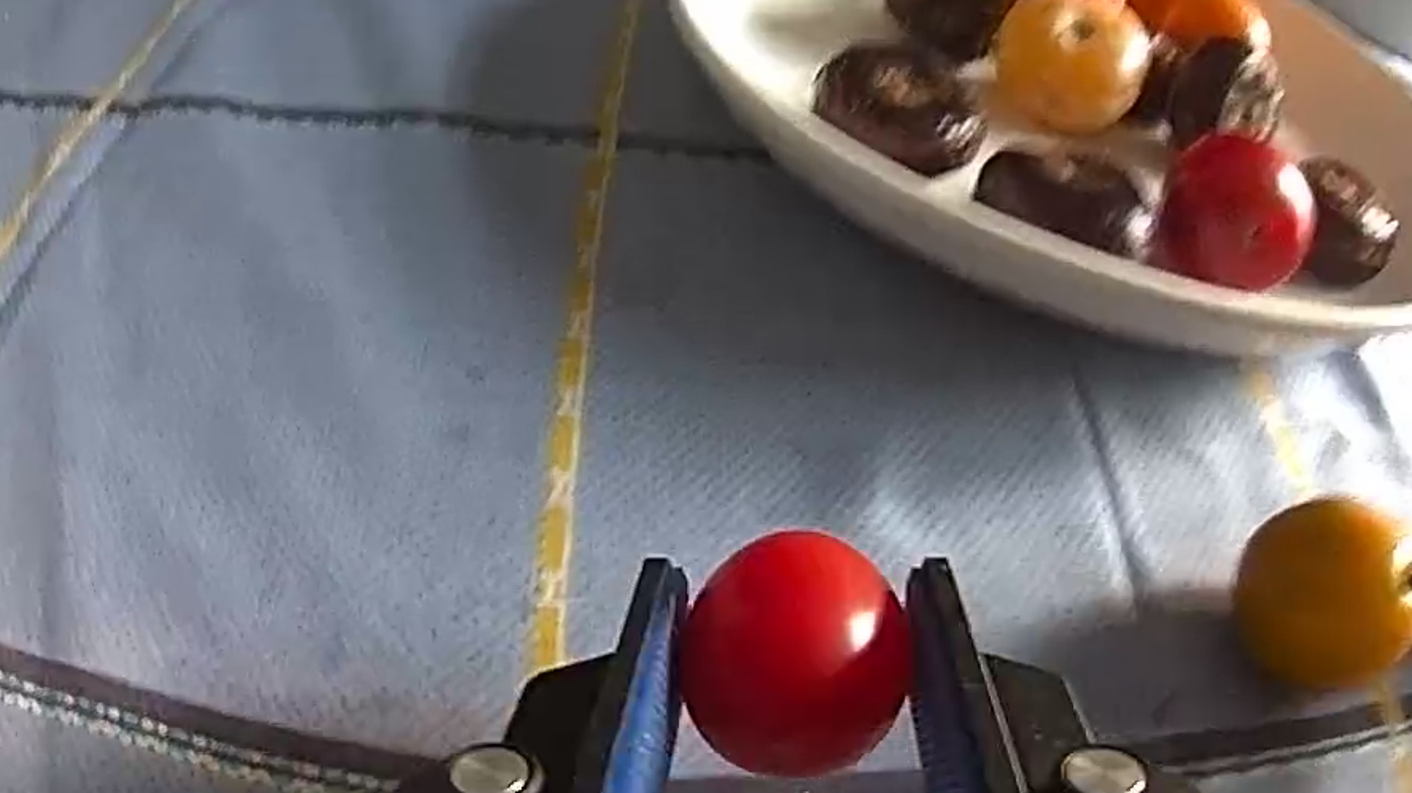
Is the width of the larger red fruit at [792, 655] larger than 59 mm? no
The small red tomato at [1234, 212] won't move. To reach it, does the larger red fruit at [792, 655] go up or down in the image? up
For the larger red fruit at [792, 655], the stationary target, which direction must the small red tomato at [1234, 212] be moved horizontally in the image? left
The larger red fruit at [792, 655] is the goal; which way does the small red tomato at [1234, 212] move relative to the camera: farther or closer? closer
